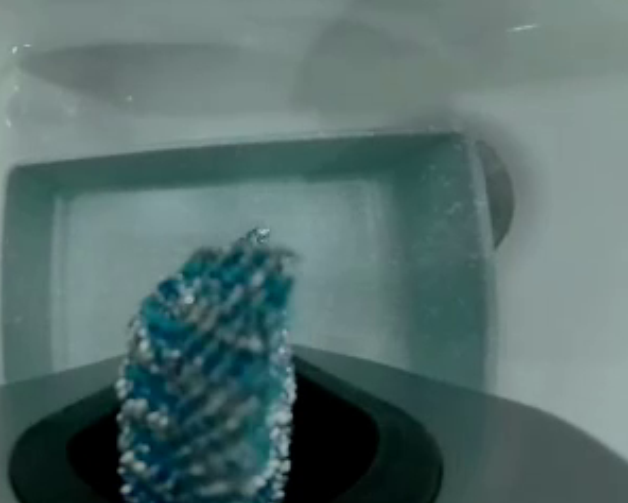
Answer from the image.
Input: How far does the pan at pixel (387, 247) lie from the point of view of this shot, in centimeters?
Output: 15
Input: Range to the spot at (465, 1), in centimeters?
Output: 9
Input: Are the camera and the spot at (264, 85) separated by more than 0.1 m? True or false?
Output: True.
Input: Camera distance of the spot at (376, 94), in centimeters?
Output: 13
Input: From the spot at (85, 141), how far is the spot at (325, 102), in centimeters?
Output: 13
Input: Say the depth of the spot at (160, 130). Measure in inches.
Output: 6
